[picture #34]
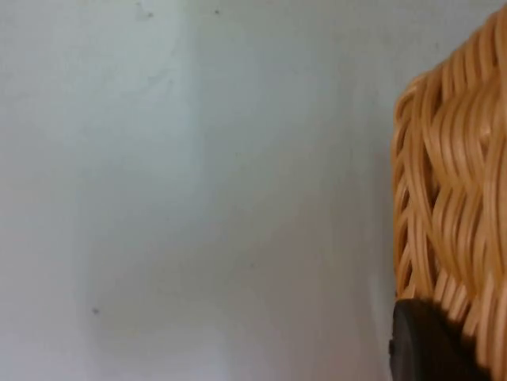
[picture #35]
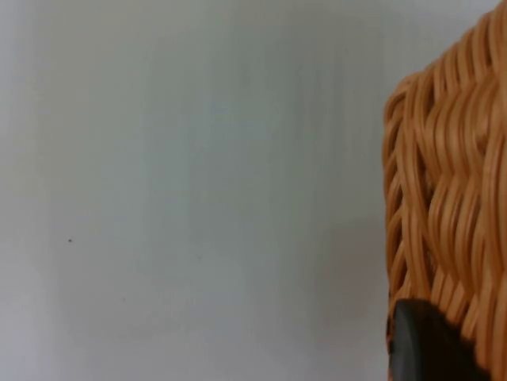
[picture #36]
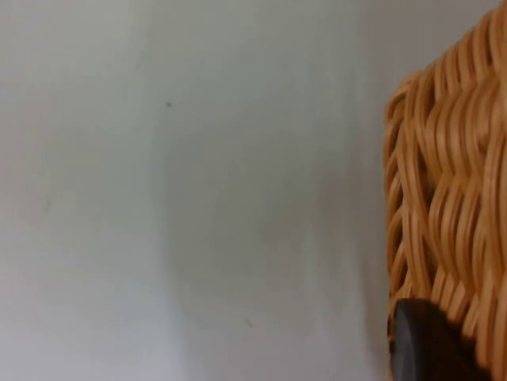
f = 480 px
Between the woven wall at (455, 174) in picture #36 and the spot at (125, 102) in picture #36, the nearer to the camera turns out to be the woven wall at (455, 174) in picture #36.
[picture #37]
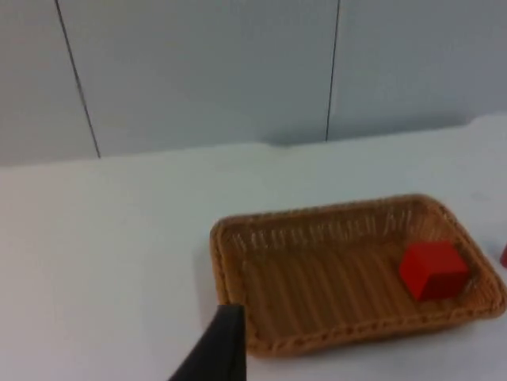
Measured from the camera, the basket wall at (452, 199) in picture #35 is 0.11 m away.
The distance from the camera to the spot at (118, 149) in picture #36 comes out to 0.16 m.
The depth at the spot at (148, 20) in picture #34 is 0.14 m.
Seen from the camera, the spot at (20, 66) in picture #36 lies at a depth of 0.15 m.
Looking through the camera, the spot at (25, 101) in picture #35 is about 0.20 m away.
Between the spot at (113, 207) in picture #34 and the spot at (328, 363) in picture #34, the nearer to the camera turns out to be the spot at (113, 207) in picture #34.
